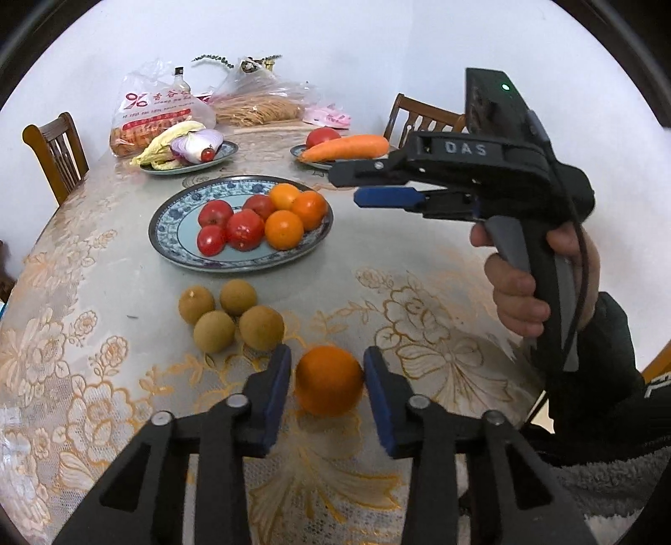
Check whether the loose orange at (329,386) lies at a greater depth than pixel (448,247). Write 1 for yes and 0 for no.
0

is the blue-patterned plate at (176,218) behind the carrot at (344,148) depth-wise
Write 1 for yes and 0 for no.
0

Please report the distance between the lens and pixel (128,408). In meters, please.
About 0.103 m.

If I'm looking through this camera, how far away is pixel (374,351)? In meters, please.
About 0.113 m.

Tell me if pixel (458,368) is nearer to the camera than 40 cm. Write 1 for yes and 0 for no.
1

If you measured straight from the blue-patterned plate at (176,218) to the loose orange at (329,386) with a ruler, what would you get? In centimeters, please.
About 22.0 cm.

